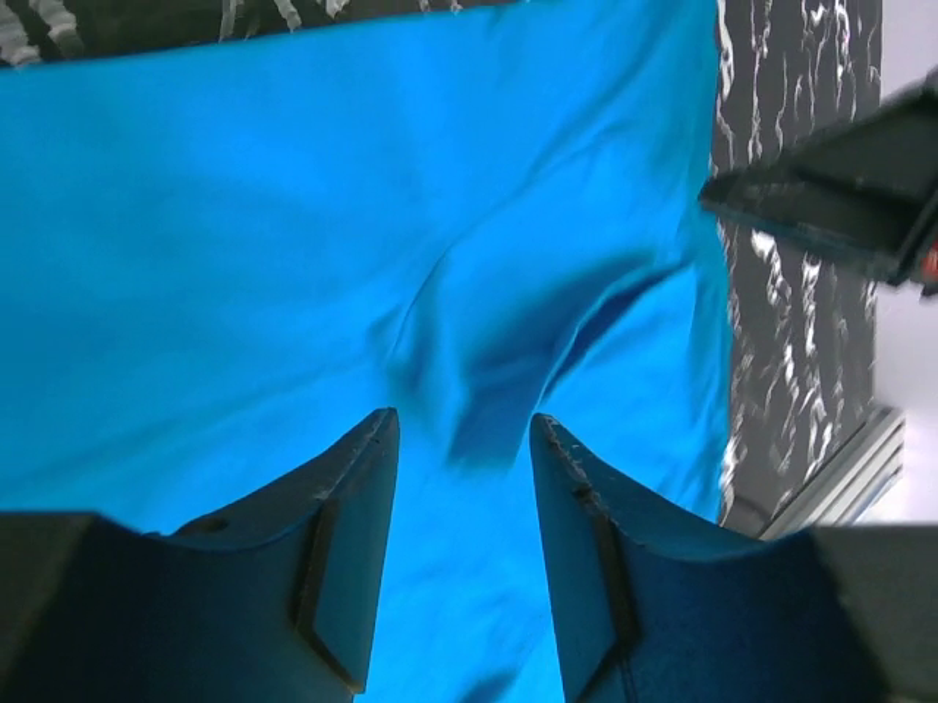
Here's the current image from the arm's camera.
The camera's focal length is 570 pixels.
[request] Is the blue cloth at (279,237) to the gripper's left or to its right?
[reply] Left
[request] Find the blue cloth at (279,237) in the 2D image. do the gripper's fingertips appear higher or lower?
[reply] Lower
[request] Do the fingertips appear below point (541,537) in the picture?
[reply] No
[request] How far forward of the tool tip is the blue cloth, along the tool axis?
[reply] 2.9 inches
